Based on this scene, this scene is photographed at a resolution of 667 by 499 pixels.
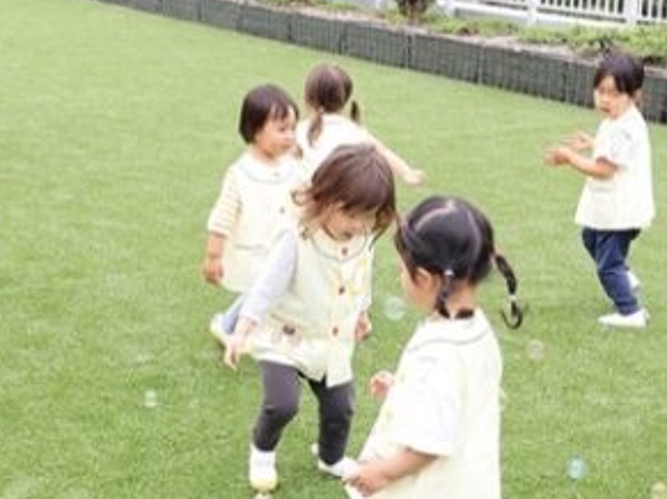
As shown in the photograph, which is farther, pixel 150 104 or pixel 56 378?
pixel 150 104

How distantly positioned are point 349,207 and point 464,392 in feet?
2.04

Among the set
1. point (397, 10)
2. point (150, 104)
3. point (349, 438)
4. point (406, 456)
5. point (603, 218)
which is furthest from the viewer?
point (397, 10)

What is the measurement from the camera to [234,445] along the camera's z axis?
12.5ft

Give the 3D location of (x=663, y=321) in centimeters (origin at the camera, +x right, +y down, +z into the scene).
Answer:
(125, 27, 501)

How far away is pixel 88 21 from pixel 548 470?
11.6 meters

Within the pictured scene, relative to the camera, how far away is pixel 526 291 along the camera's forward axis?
532 centimetres

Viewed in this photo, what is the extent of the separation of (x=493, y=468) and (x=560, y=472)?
1205 mm

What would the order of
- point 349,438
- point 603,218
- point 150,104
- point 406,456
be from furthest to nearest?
point 150,104, point 603,218, point 349,438, point 406,456

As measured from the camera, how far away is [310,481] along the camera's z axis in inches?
142

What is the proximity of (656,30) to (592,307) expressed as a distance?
548 centimetres

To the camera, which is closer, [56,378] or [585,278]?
[56,378]

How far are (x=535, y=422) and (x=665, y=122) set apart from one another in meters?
5.55

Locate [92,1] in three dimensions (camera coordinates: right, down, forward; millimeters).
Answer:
(-3220, -3328, 16820)

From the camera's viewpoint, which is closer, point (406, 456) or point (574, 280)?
point (406, 456)

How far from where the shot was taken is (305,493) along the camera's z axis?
3.54 meters

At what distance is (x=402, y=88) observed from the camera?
1035cm

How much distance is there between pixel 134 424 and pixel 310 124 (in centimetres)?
119

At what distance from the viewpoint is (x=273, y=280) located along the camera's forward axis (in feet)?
10.5

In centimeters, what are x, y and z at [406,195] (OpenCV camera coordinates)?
(38, -29, 681)

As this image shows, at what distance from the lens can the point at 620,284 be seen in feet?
16.0

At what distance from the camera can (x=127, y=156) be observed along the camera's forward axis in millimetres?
7518

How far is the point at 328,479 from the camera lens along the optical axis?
11.9ft
